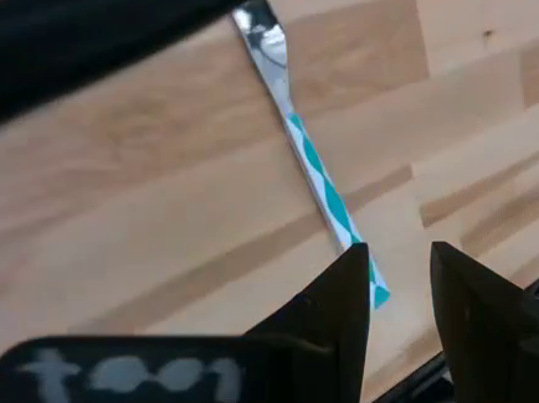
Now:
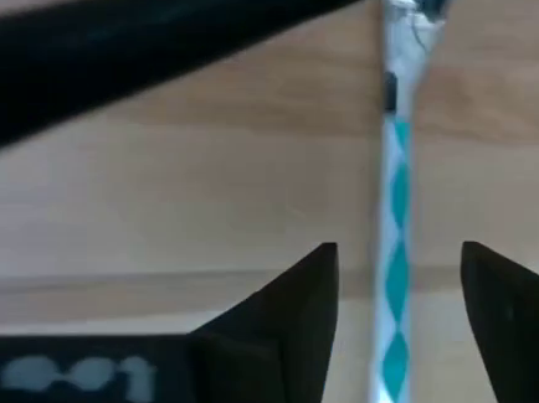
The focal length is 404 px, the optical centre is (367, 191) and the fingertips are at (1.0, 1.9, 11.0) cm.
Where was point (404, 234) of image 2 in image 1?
[326, 176]
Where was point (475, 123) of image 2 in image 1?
[335, 99]
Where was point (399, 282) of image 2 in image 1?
[337, 205]
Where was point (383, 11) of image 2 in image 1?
[253, 63]
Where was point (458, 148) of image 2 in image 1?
[331, 116]
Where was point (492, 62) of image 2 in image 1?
[325, 63]
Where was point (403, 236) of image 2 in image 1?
[325, 177]
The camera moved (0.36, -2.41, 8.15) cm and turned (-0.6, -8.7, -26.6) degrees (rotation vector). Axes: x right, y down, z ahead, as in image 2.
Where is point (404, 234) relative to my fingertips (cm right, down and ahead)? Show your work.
Same point in image 1: (326, 176)
Lens distortion: small
Corrected for the turn = (326, 176) rotated by (0.6, 8.7, 26.6) degrees = (397, 169)
Shift in y = 169 - 234 = -65 px
Pixels from centre = 169 - 191 = -22 px
Depth = (focal length * move down - pixels from centre * move ahead) / shift = (404 * (-2.41) - (-22) * 8.15) / (-65) = (-973.64 - (-179.3)) / (-65) = -794.34 / (-65) = 12.2 cm
Right of the camera = (x - centre x) * depth / focal length = (404 - 367) * 12.2 / 404 = 1.1 cm
Down from the camera = (y - centre y) * depth / focal length = (234 - 191) * 12.2 / 404 = 1.3 cm
Offset = (right, down, depth) - fingertips = (1.1, 1.3, 12.2) - (1.0, 1.9, 11.0) = (0.1, -0.6, 1.2) cm
Between the fingers? maybe
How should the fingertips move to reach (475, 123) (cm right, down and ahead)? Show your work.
Same point in image 1: (335, 99)
Lens distortion: small
Corrected for the turn = (335, 99) rotated by (0.6, 8.7, 26.6) degrees = (440, 103)
Shift in x = 440 - 475 = -35 px
Pixels from centre = 440 - 367 = 73 px
Depth = (focal length * move right - pixels from centre * move ahead) / shift = (404 * 0.36 - 73 * 8.15) / (-35) = (145.44 - 594.95) / (-35) = -449.51 / (-35) = 12.8 cm
Right of the camera = (x - centre x) * depth / focal length = (475 - 367) * 12.8 / 404 = 3.4 cm
Down from the camera = (y - centre y) * depth / focal length = (123 - 191) * 12.8 / 404 = -2.2 cm
Offset = (right, down, depth) - fingertips = (3.4, -2.2, 12.8) - (1.0, 1.9, 11.0) = (2.4, -4.1, 1.8) cm
Between the fingers? no
